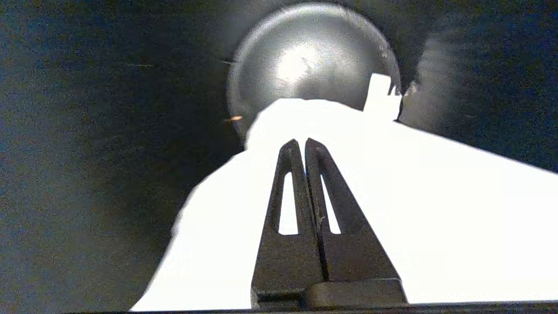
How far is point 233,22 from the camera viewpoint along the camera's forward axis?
0.303m

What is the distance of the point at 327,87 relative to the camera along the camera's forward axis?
1.068 feet

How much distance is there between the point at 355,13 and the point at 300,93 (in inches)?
3.91

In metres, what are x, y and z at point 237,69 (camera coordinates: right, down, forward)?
(-0.046, -0.105, 0.330)

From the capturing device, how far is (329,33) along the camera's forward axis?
11.99 inches

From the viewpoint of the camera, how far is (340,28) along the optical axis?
30.1 centimetres

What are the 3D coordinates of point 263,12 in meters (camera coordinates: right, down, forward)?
(-0.015, -0.158, 0.305)

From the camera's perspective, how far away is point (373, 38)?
300mm

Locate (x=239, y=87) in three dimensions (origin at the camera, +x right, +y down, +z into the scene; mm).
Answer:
(-45, -86, 338)

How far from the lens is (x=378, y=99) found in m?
0.322

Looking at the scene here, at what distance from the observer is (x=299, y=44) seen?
31.3 centimetres

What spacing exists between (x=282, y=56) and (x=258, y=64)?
2.9 centimetres

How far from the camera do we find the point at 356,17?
0.968 ft

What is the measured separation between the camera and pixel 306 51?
1.032 feet
